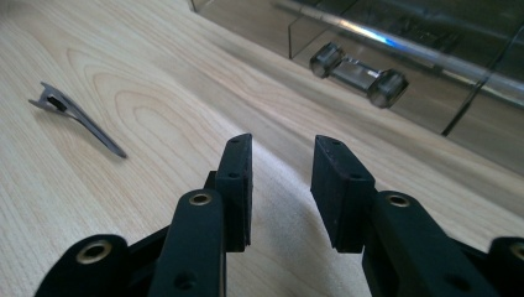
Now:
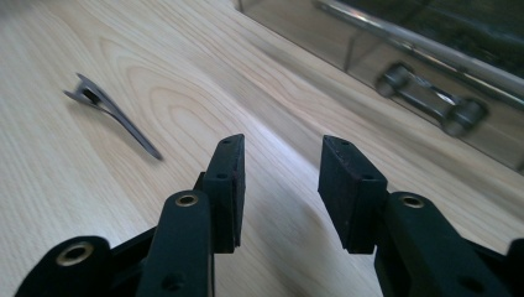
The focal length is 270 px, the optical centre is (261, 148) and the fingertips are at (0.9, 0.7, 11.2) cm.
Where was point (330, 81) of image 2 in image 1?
[287, 72]
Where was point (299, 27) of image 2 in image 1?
[258, 25]
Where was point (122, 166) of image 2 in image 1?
[88, 166]
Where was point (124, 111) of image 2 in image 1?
[89, 115]
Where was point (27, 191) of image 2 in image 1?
out of view
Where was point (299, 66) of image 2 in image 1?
[258, 61]
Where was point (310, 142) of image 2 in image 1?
[270, 132]
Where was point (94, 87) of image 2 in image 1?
[59, 94]
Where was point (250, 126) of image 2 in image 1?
[211, 120]
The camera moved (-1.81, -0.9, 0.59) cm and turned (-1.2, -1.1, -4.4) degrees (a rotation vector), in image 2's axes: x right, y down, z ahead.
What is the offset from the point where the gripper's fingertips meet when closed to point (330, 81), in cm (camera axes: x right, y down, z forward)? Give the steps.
In image 1: (287, 72)
Lens distortion: small
With the camera's turn undone = (287, 72) rotated by (1.2, 1.1, 4.4) degrees = (298, 68)
Parallax in x = 298 - 330 = -32 px
Pixels from centre = 298 - 261 = 37 px
Depth = (focal length * move right - pixels from centre * move ahead) / parallax = (270 * (-1.81) - 37 * 0.59) / (-32) = (-488.7 - 21.83) / (-32) = -510.53 / (-32) = 16.0 cm
Right of the camera = (x - centre x) * depth / focal length = (330 - 261) * 16.0 / 270 = 4.1 cm
Down from the camera = (y - centre y) * depth / focal length = (81 - 148) * 16.0 / 270 = -4.0 cm
Offset = (right, down, depth) - fingertips = (4.1, -4.0, 16.0) - (0.9, 0.7, 11.2) = (3.2, -4.7, 4.8) cm
If I closed now, would that point be between the fingertips? no
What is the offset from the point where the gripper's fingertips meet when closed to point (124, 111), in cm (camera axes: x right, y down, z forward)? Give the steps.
In image 1: (89, 115)
Lens distortion: small
With the camera's turn undone = (89, 115) rotated by (1.2, 1.1, 4.4) degrees = (99, 97)
Parallax in x = 99 - 124 = -25 px
Pixels from centre = 99 - 261 = -162 px
Depth = (focal length * move right - pixels from centre * move ahead) / parallax = (270 * (-1.81) - (-162) * 0.59) / (-25) = (-488.7 - (-95.58)) / (-25) = -393.12 / (-25) = 15.7 cm
Right of the camera = (x - centre x) * depth / focal length = (124 - 261) * 15.7 / 270 = -8.0 cm
Down from the camera = (y - centre y) * depth / focal length = (111 - 148) * 15.7 / 270 = -2.2 cm
Offset = (right, down, depth) - fingertips = (-8.0, -2.2, 15.7) - (0.9, 0.7, 11.2) = (-8.9, -2.9, 4.5) cm
If I closed now, would that point be between the fingertips? no
